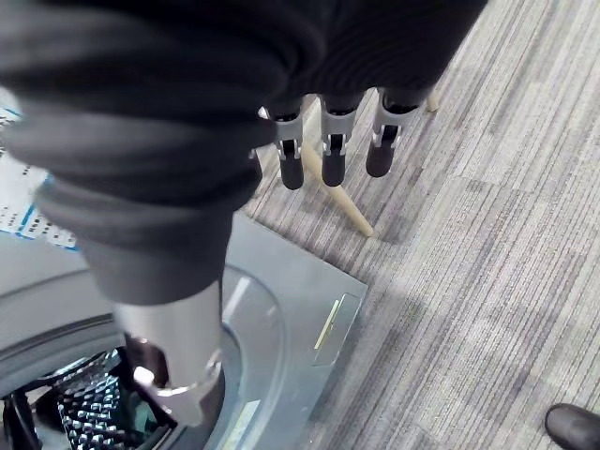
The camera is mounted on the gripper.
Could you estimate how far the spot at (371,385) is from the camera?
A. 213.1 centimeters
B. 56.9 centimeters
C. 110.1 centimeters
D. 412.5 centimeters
B. 56.9 centimeters
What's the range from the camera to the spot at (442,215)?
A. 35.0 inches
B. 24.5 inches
B. 24.5 inches
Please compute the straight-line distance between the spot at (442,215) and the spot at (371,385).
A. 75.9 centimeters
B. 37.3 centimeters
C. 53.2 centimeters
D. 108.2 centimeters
B. 37.3 centimeters
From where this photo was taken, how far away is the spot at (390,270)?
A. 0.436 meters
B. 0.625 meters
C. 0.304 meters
B. 0.625 meters
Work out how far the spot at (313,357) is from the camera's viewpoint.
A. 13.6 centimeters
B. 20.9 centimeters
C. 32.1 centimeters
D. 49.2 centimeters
D. 49.2 centimeters
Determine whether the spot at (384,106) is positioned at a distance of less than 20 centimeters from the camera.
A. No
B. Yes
B. Yes
